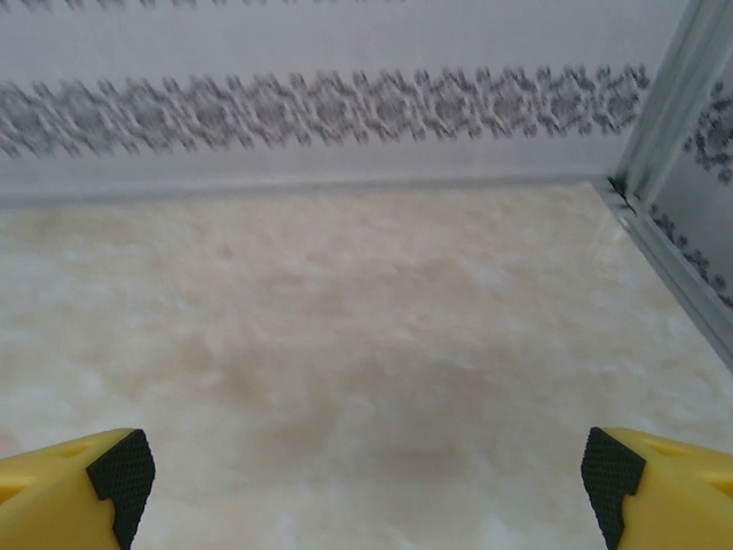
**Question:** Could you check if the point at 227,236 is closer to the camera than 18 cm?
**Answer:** no

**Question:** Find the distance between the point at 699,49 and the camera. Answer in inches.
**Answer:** 16.3

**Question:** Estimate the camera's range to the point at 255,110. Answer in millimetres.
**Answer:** 444

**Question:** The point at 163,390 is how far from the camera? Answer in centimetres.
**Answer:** 30.3

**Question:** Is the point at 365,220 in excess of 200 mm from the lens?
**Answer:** yes

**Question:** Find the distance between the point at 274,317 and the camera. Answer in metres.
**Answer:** 0.348

